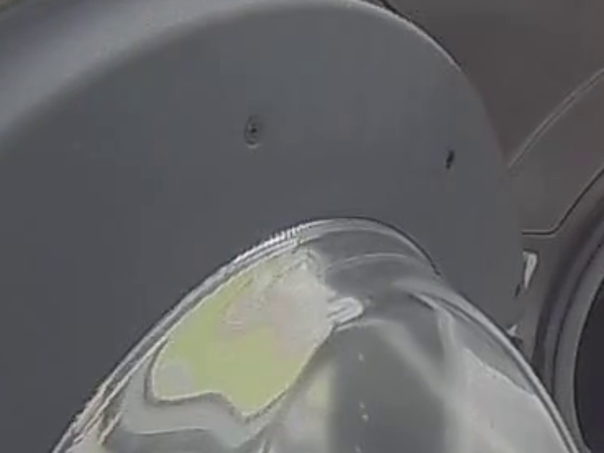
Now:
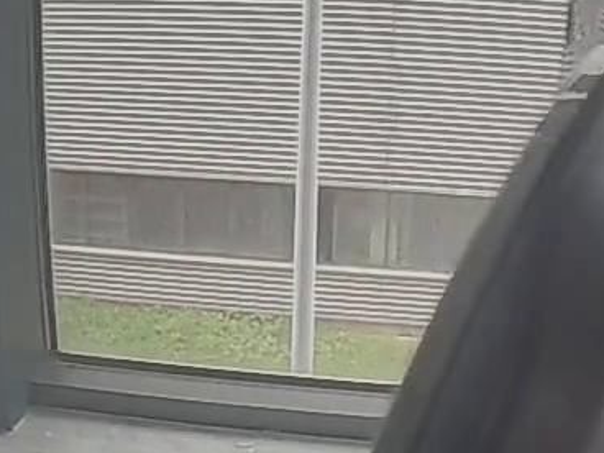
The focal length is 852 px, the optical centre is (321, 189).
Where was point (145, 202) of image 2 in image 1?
hidden
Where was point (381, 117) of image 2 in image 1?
hidden
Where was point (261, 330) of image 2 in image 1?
hidden
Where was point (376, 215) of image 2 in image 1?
hidden
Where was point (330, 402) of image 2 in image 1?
hidden
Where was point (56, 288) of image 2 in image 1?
out of view
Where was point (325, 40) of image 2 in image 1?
hidden
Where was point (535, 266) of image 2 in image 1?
out of view
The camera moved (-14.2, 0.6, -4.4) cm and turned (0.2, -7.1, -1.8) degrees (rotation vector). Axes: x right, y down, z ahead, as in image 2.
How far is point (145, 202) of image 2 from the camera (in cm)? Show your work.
In image 1: hidden, so can't triangulate
Depth by eye ≈ 125.3 cm
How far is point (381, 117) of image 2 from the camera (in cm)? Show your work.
In image 1: hidden, so can't triangulate
Depth by eye ≈ 117.7 cm
